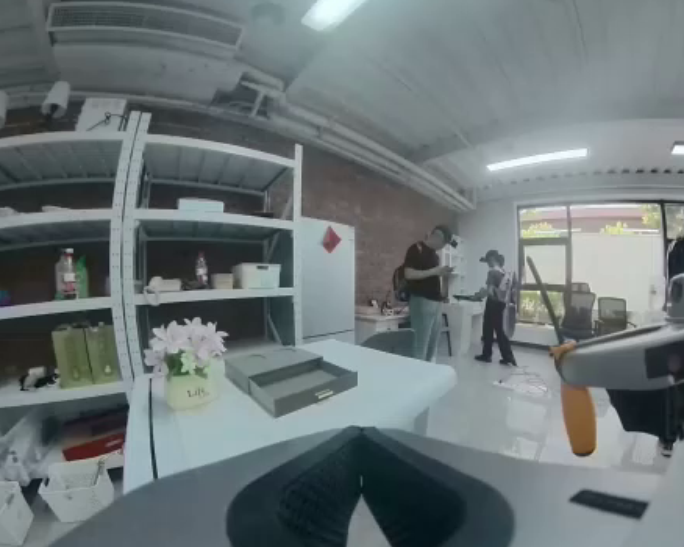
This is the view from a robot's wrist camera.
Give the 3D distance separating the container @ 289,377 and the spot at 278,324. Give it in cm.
125
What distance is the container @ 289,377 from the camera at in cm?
59
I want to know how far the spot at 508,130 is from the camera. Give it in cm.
216
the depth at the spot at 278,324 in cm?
179
